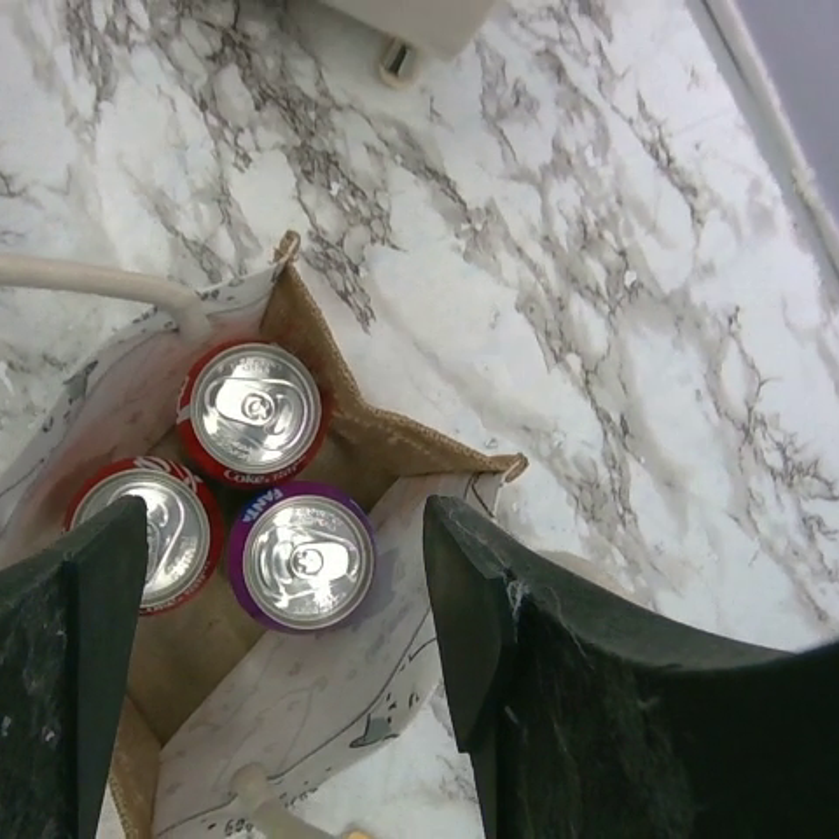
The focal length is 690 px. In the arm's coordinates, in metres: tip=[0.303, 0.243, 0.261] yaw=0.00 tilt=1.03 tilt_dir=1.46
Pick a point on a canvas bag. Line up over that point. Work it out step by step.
Canvas bag: pixel (228, 694)
Going straight down, the gripper lands at: (234, 512)
Error right in the image ≈ 0.003 m
Error up in the image ≈ -0.095 m
Image right, in the arm's axes = (cos(yaw), sin(yaw)) = (cos(0.00), sin(0.00)) = (1.000, 0.000)
Image up, in the arm's axes = (-sin(yaw), cos(yaw)) = (0.000, 1.000)
Move = error right · image right + error up · image up = 0.003 · (1.000, 0.000) + (-0.095) · (0.000, 1.000) = (0.003, -0.095) m
Goal = tip + move = (0.303, 0.243) + (0.003, -0.095) = (0.306, 0.148) m
Distance to move = √(0.003² + (-0.095)²) = 0.095 m
Lined up before moving (within 0.02 m)? 0.095 ≥ 0.02, so no
